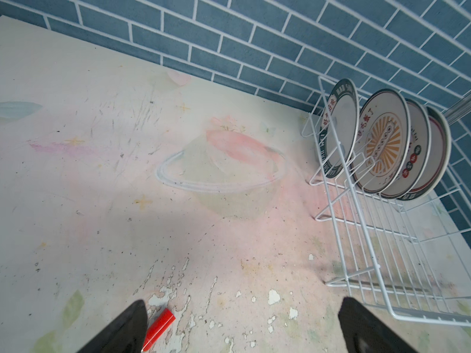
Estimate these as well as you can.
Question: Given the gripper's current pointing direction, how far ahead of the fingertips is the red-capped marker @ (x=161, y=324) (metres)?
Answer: Roughly 0.079 m.

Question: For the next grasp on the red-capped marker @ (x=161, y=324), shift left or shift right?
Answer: left

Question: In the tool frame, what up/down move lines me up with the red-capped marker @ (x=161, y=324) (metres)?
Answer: Down by 0.137 m.

